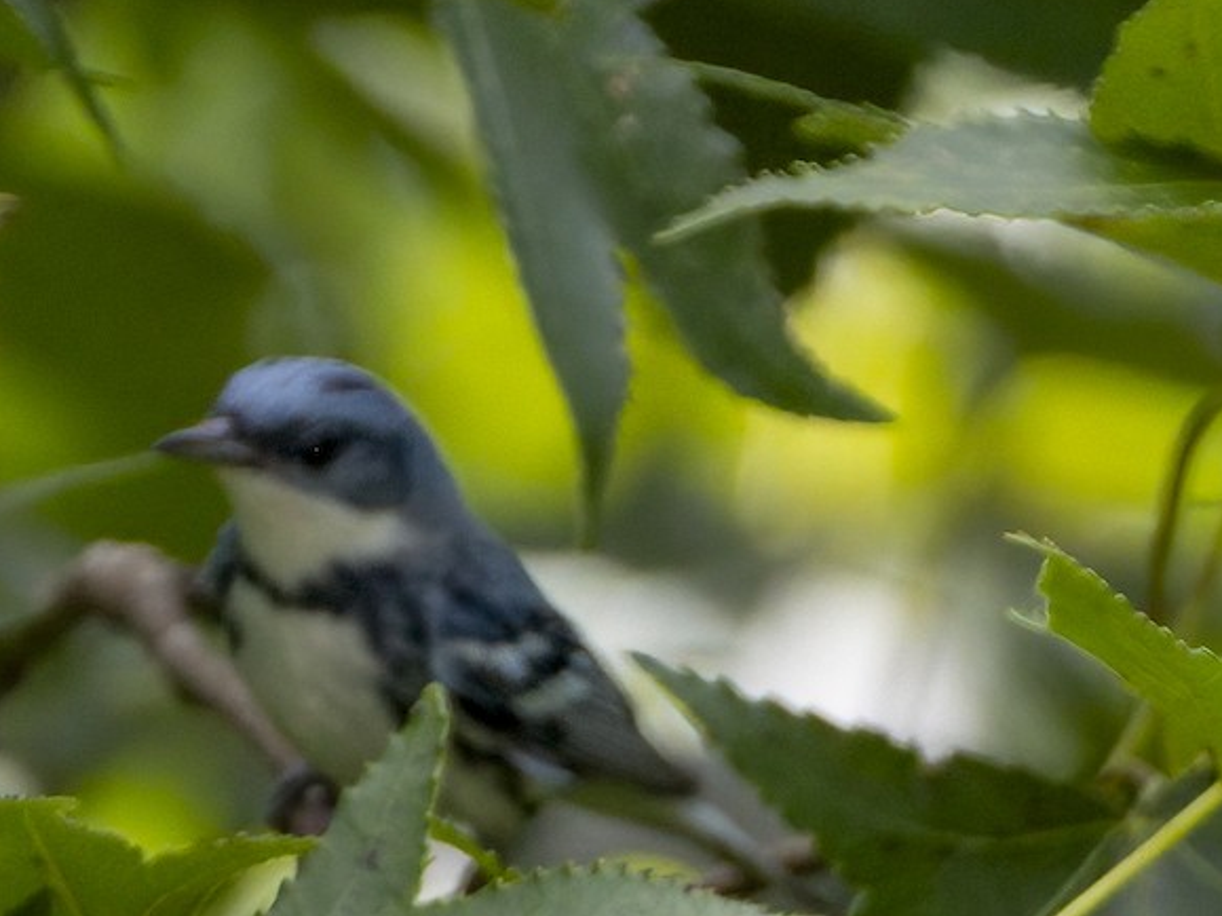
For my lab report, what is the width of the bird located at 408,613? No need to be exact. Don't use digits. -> thirty-eight millimetres
